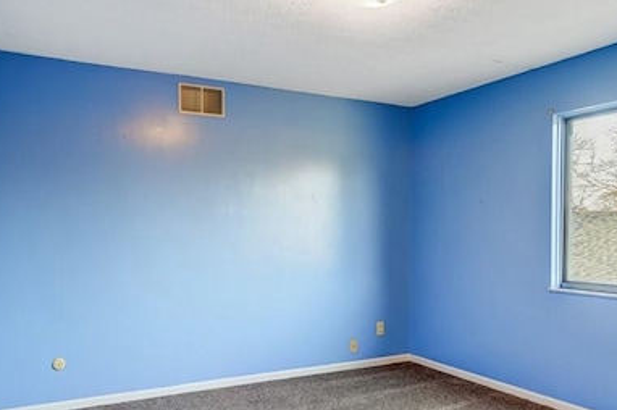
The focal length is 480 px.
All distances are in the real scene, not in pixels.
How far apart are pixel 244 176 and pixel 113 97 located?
46.3 inches

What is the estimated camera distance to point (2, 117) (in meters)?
2.92

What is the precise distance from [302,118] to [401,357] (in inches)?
96.7

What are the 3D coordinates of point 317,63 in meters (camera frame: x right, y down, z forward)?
(0.04, -1.01, 3.54)

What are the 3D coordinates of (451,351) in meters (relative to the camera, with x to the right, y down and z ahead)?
(1.22, 1.29, 4.35)

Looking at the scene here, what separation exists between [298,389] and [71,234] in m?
2.09

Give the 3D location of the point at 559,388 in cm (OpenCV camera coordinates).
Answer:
(171, 129, 355)

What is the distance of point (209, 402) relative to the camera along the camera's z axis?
3293mm

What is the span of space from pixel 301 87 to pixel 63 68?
188cm

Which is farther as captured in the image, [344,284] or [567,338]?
[344,284]

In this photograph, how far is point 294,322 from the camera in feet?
13.4

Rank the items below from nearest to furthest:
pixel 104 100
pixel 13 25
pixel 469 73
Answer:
pixel 13 25 < pixel 104 100 < pixel 469 73

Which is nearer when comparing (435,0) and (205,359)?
(435,0)

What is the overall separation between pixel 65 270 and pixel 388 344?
3.02 m

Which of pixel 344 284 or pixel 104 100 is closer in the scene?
pixel 104 100

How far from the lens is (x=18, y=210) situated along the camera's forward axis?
2927mm

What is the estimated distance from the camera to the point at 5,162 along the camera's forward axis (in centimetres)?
291

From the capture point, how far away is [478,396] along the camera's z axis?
12.3 ft

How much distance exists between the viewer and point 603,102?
11.3ft

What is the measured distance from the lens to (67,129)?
3127 mm

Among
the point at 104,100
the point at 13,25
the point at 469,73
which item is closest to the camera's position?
the point at 13,25

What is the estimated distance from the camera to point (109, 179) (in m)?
3.26

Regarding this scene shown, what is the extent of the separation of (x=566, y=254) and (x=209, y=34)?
2.91 m
